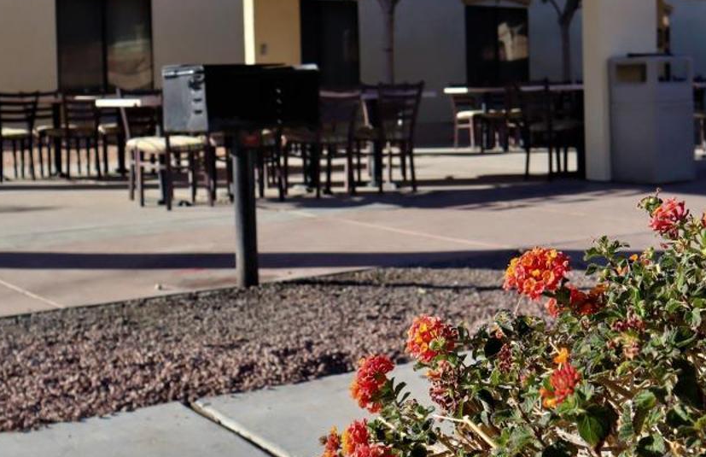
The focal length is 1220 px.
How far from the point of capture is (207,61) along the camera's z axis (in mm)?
22650

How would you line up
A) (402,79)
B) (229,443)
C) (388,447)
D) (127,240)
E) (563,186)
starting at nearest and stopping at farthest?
(388,447), (229,443), (127,240), (563,186), (402,79)

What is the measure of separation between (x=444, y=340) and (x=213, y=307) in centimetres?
369

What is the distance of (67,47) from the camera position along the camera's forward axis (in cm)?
2089

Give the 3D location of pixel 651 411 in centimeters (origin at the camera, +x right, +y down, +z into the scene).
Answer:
(41, 25, 170)

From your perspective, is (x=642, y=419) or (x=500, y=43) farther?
(x=500, y=43)

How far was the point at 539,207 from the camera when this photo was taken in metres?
9.03

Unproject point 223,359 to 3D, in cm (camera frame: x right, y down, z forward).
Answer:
(-49, 49, 473)

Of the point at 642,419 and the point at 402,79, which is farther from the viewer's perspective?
the point at 402,79

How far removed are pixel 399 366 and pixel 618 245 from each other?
8.02 feet

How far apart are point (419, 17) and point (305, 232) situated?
16.0 meters

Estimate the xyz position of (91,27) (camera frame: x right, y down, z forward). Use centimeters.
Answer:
(-450, -347, 2110)

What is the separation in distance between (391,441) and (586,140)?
9.06m

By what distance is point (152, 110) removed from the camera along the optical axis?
12.5 metres

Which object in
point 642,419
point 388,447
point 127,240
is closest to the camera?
point 642,419

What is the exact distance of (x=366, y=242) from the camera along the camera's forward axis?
7589 millimetres

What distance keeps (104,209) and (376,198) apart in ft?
7.26

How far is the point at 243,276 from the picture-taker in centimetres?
611

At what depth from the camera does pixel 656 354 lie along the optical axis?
183 cm

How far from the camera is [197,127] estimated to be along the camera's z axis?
19.9ft

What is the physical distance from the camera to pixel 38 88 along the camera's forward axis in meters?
20.5

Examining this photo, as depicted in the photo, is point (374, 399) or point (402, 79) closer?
point (374, 399)

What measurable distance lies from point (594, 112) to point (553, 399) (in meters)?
9.12
